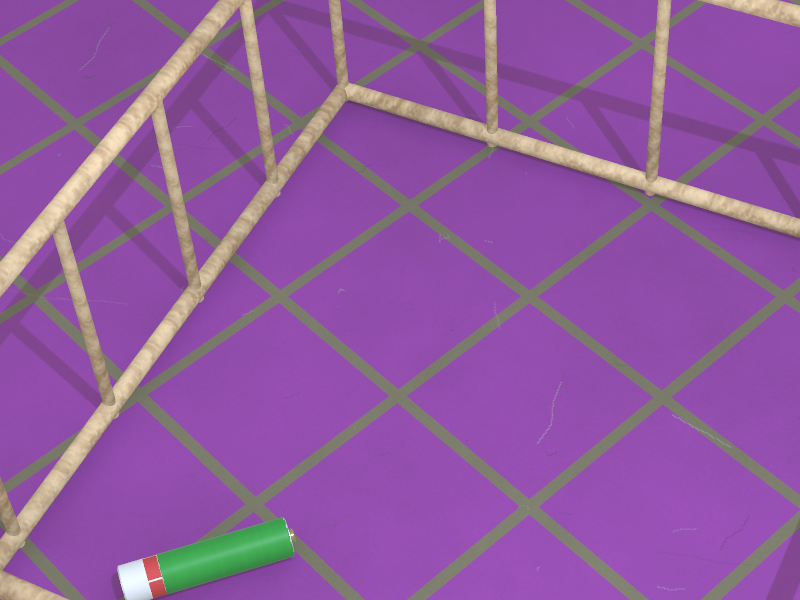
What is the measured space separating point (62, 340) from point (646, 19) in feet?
0.721

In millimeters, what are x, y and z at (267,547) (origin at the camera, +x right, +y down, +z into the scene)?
(-34, 63, 453)

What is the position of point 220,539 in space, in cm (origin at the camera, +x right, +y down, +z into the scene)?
(-4.6, 6.1, 45.4)

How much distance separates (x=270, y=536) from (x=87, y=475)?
60 millimetres

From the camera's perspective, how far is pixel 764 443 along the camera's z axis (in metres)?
0.476

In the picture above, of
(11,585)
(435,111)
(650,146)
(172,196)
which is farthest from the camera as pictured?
(435,111)

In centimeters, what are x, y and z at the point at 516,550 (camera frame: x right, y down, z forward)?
(3.0, 6.4, 45.9)

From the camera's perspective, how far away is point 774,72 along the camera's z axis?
22.42 inches

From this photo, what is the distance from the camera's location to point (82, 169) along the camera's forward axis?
439 mm

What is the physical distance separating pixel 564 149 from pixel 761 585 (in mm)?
156

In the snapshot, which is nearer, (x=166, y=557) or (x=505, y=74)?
(x=166, y=557)

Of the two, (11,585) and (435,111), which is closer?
(11,585)

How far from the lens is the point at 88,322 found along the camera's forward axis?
1.517 ft

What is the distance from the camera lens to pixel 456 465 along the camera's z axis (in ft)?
1.565

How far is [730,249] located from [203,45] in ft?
0.542

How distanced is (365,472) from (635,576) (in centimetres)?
7.7

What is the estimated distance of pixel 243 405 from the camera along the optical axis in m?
0.494

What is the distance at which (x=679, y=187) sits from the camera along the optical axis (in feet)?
1.741

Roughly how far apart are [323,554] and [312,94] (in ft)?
0.570

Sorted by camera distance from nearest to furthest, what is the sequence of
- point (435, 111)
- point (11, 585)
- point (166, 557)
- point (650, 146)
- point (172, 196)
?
point (11, 585), point (166, 557), point (172, 196), point (650, 146), point (435, 111)

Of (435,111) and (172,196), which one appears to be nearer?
(172,196)

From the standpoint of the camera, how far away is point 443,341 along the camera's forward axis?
0.505 meters

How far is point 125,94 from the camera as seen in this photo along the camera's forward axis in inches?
22.81
